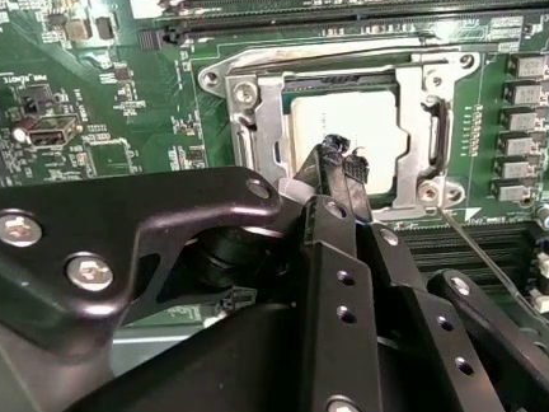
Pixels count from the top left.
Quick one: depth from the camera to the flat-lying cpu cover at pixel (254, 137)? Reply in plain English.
The flat-lying cpu cover at pixel (254, 137) is at a depth of 7.5 in.
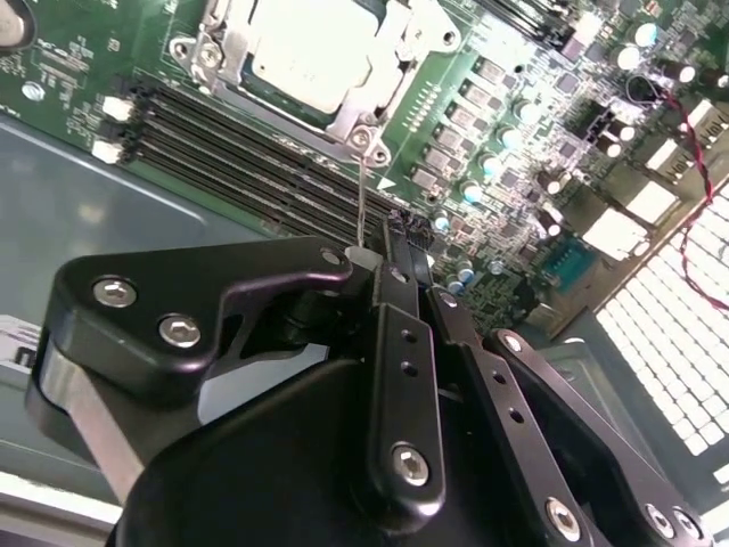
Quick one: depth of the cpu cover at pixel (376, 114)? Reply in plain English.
The cpu cover at pixel (376, 114) is at a depth of 7.7 in.
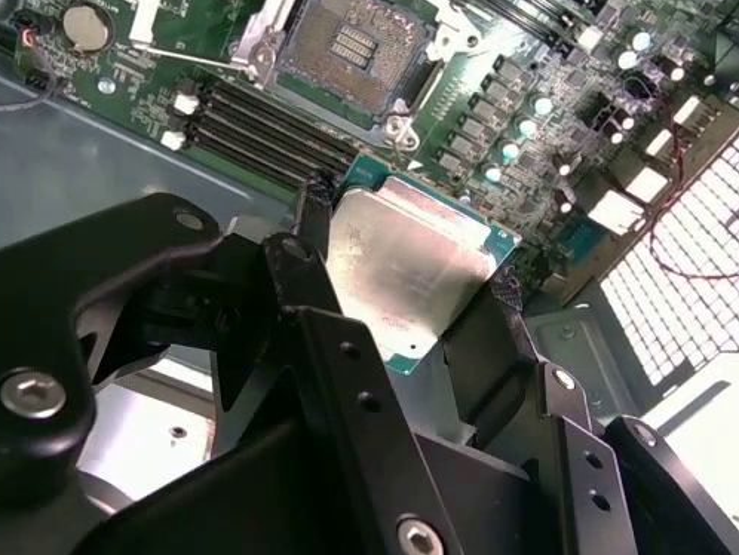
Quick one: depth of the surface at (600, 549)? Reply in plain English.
The surface at (600, 549) is at a depth of 3.0 in.
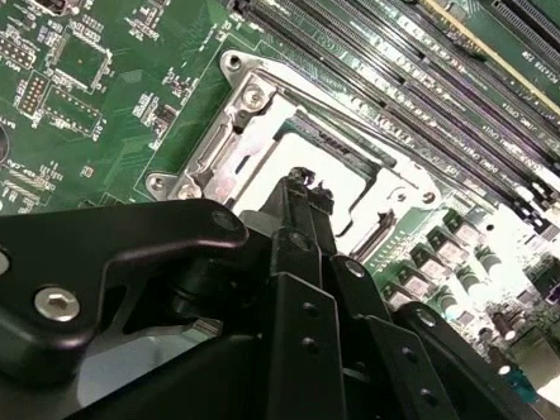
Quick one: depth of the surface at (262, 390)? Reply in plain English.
The surface at (262, 390) is at a depth of 2.8 in.
